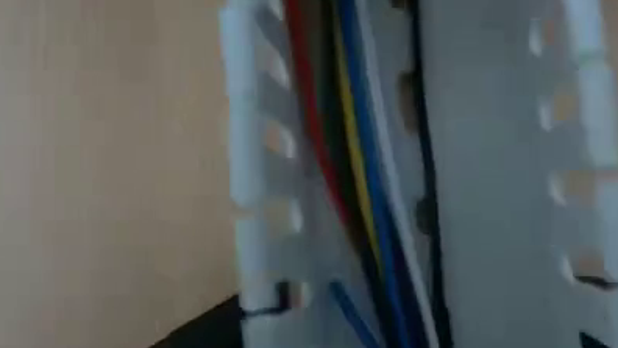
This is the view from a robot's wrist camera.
What margin of depth does the spot at column 145, row 253 have over the spot at column 436, row 141 in centimeters? Round it. 2
What margin of depth does the spot at column 5, row 181 have over the spot at column 384, row 33 in centimeters? Round it. 3
What margin of depth does the spot at column 136, row 80 have over the spot at column 467, row 344 in centimeters? Round it. 3
How much distance separates the camera from the spot at column 69, row 239 in centimeters? Round it. 13
